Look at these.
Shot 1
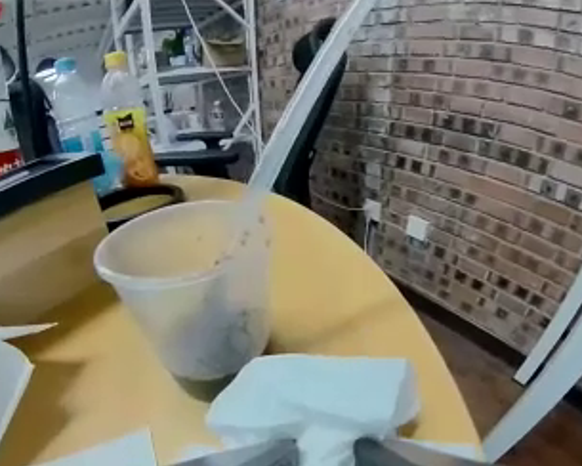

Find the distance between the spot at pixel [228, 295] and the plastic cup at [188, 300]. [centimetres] 1.4
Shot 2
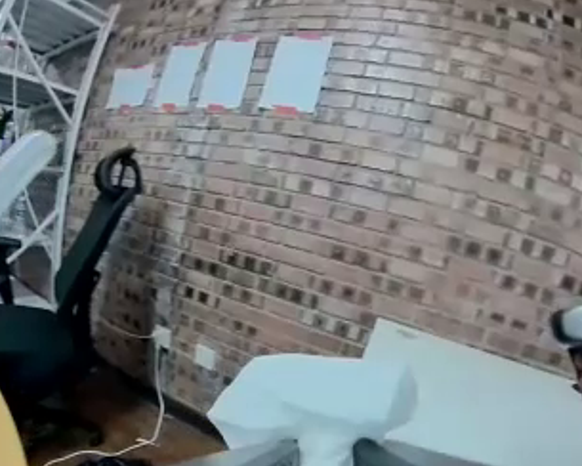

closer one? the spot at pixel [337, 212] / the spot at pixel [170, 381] spot at pixel [337, 212]
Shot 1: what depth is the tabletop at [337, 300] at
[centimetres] 18.8
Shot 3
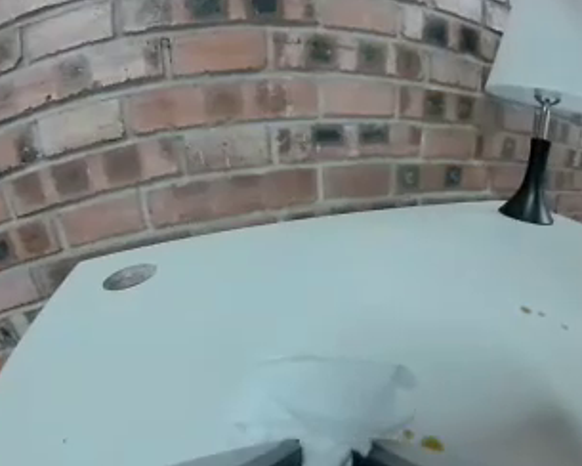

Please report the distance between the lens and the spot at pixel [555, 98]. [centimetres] 33.9
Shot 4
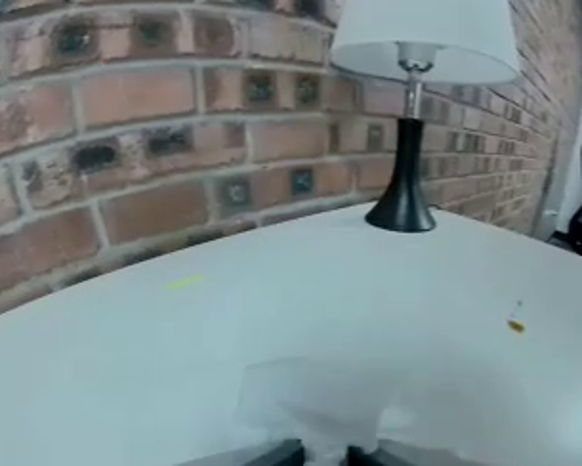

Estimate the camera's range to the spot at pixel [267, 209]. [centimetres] 38.7
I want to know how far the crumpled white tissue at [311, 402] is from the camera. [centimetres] 12.0
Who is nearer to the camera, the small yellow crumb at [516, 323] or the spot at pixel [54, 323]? small yellow crumb at [516, 323]
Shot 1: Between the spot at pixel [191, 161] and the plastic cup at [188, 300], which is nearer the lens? plastic cup at [188, 300]
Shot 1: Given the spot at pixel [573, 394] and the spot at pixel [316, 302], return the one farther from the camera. spot at pixel [573, 394]
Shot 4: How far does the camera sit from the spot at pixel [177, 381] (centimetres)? 14.1
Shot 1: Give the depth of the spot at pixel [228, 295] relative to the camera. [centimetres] 9.6
